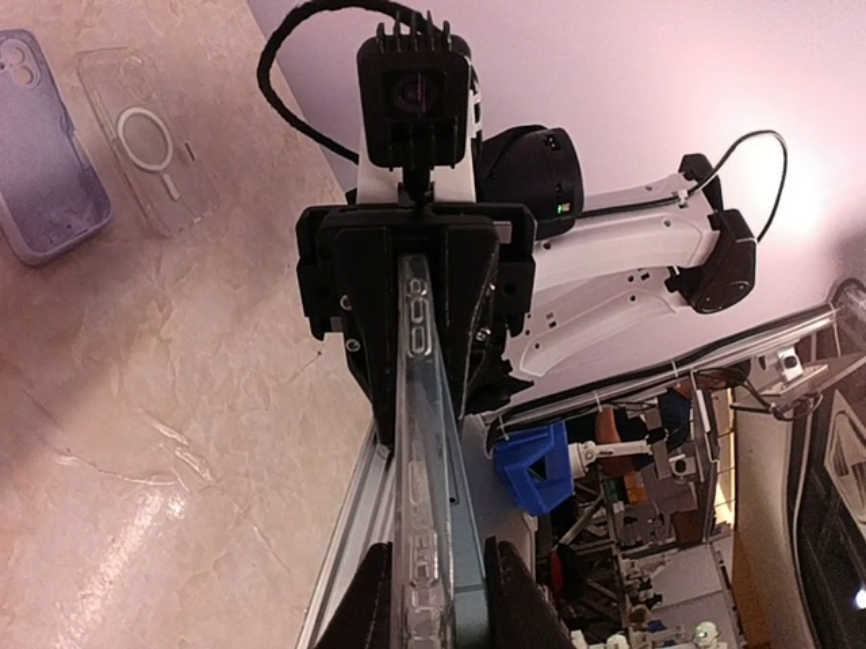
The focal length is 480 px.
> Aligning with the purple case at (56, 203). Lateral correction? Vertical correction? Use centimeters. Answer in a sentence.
Correction is 21.2 cm to the left and 5.9 cm up.
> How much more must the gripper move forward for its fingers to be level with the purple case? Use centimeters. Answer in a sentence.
The purple case is 15.1 cm ahead.
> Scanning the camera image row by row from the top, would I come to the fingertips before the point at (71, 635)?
Yes.
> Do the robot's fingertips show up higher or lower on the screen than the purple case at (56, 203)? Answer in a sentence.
The robot's fingertips are lower in the picture.
